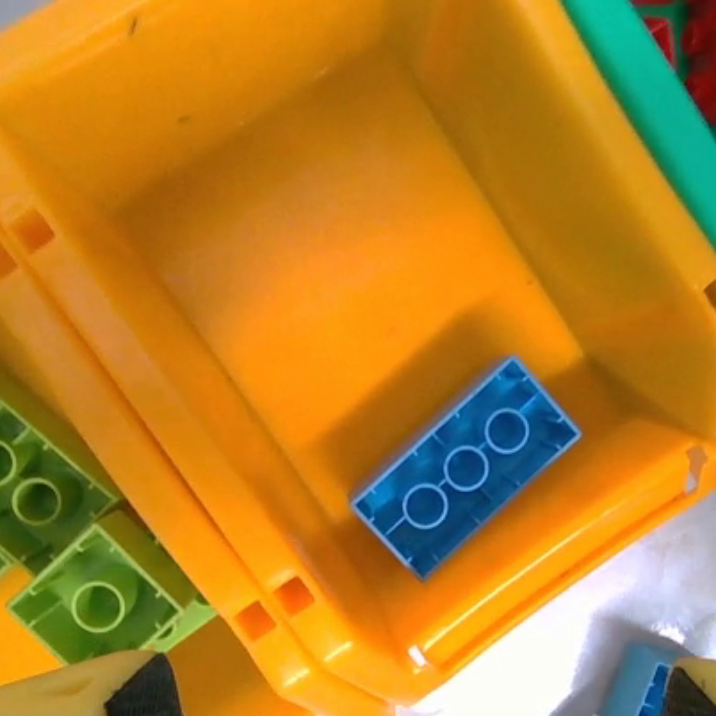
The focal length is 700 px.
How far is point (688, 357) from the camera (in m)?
0.17
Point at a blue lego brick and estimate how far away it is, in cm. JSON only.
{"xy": [504, 431], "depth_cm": 20.6}
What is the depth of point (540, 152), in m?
0.17
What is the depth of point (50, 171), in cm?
16.2
